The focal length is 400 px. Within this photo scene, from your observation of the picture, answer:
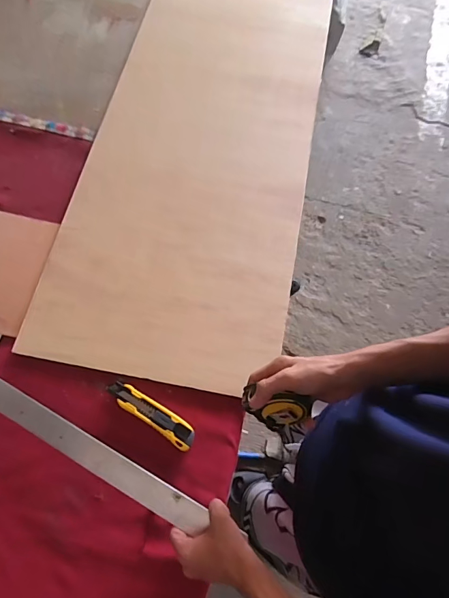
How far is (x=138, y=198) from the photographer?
720 millimetres

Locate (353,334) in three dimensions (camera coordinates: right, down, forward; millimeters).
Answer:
(492, 142, 1511)

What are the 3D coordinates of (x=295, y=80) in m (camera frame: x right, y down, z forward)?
(0.148, -0.449, 0.906)

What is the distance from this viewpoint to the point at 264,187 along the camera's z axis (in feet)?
2.466

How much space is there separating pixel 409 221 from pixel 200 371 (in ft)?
4.950

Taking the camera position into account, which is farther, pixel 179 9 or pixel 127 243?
pixel 179 9

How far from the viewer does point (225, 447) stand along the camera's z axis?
0.544m

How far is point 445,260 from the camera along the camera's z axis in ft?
5.583

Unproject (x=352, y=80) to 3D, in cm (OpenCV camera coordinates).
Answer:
(63.4, -105.9, 214.5)

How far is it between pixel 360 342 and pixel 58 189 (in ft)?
3.823

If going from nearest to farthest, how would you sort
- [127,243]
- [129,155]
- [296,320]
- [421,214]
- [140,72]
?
[127,243], [129,155], [140,72], [296,320], [421,214]

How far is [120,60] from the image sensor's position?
0.879 meters

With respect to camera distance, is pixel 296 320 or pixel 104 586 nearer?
pixel 104 586

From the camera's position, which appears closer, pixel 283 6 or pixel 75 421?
pixel 75 421

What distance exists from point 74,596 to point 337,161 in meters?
1.893

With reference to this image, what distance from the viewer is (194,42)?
2.963 feet

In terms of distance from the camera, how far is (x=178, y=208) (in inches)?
28.26

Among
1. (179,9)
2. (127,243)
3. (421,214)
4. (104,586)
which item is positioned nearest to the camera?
(104,586)

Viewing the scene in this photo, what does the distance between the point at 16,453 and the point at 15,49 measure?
83.4 centimetres

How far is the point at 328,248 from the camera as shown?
1.694 metres

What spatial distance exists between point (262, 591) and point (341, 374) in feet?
0.810

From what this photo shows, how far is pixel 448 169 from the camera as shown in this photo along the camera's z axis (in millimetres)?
1921

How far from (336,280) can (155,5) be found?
1057 mm
